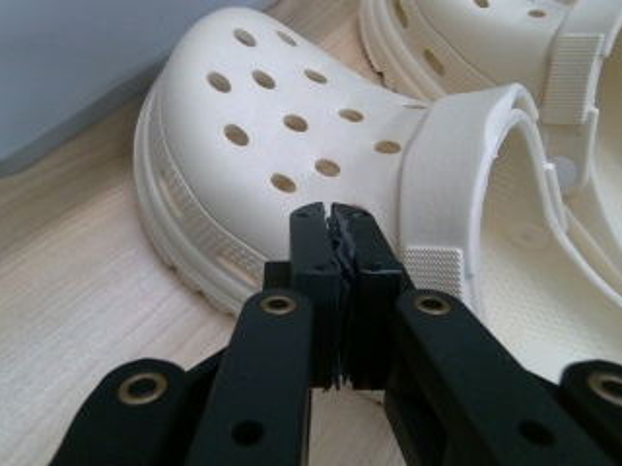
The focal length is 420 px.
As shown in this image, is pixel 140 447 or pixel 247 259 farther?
pixel 247 259

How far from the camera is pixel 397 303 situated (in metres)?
0.076

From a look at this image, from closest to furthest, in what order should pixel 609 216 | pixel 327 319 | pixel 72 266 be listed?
pixel 327 319, pixel 72 266, pixel 609 216

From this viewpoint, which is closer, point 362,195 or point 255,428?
point 255,428

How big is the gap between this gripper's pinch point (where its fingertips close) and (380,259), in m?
0.029

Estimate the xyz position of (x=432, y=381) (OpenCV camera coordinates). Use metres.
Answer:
(0.018, 0.022, 0.062)

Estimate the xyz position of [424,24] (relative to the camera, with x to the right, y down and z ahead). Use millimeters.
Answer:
(64, -118, 240)

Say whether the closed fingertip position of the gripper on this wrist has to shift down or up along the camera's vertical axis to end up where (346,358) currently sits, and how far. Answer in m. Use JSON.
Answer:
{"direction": "down", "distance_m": 0.019}

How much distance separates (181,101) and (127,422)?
0.397 feet

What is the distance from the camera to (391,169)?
140mm

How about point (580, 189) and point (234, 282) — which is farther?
point (580, 189)

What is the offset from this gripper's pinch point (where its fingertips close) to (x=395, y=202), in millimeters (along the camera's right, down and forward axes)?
(23, -16, 22)

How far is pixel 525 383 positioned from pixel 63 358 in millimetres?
161

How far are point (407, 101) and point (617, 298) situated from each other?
123mm

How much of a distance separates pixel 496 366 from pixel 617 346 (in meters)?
0.167

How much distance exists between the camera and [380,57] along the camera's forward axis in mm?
272

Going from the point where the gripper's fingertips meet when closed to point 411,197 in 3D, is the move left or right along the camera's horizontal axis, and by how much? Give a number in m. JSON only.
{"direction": "right", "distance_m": 0.027}

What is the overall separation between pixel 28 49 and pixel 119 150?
0.223 ft

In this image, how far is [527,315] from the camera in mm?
187

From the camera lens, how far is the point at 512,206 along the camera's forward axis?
17.8 cm

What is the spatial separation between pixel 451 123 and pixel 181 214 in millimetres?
100

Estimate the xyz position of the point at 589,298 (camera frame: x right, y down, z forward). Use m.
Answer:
(0.118, 0.028, 0.186)

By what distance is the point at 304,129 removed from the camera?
0.155m

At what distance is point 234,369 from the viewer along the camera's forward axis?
0.194 ft

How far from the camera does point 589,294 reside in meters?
0.185

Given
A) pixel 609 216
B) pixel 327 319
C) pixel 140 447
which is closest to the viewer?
pixel 140 447

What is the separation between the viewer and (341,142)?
0.149m
